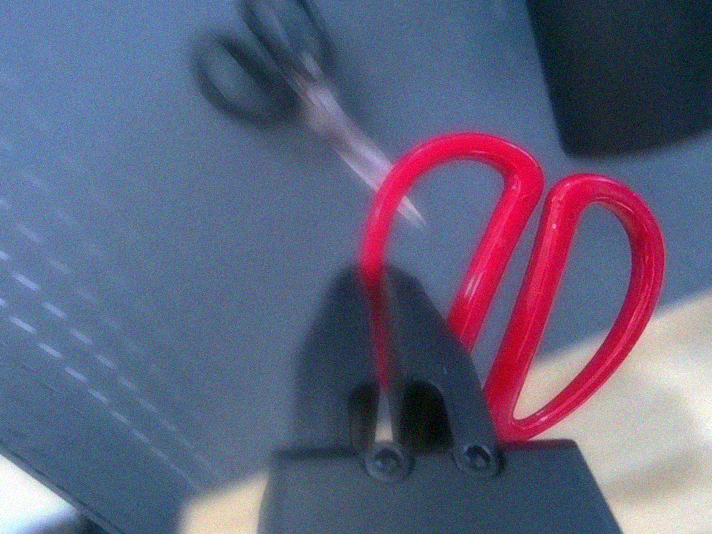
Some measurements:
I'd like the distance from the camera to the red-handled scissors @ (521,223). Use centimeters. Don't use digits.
thirteen centimetres
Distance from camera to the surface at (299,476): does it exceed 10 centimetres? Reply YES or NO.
NO
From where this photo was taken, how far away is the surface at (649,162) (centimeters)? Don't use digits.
twenty-seven centimetres
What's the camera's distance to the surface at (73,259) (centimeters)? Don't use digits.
twenty-six centimetres
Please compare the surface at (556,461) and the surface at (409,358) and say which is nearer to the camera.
the surface at (556,461)
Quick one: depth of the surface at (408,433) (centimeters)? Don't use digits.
nine centimetres
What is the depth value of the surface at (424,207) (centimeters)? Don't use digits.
twenty-seven centimetres
